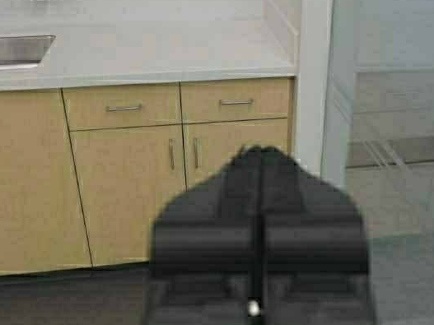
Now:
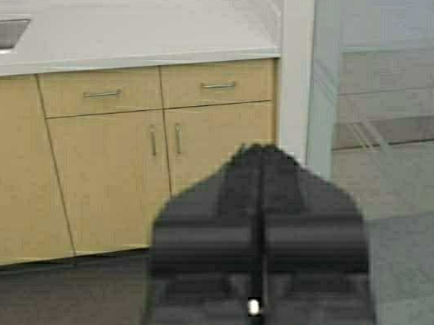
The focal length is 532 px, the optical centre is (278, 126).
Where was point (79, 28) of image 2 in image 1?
[103, 45]
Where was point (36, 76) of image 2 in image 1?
[61, 89]
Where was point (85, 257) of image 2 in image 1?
[103, 267]
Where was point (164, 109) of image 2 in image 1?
[183, 124]
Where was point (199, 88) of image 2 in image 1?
[218, 104]
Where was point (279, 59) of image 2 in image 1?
[296, 78]
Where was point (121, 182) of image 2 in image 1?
[139, 195]
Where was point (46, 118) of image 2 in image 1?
[69, 130]
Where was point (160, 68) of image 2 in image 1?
[180, 85]
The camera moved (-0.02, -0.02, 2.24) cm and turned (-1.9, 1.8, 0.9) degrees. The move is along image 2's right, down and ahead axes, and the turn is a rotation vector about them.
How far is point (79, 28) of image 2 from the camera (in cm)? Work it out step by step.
Match in image 1: (103, 45)
Lens distortion: small
Corrected for the turn = (103, 45) rotated by (1.9, -1.8, -0.9) degrees = (82, 29)
Shift in x = 82 - 79 = 3 px, too small to triangulate
Estimated depth ≈ 165.7 cm
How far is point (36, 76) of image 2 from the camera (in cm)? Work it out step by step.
Match in image 1: (61, 89)
Lens distortion: small
Corrected for the turn = (61, 89) rotated by (1.9, -1.8, -0.9) degrees = (40, 74)
Shift in x = 40 - 36 = 4 px, too small to triangulate
Estimated depth ≈ 143.5 cm
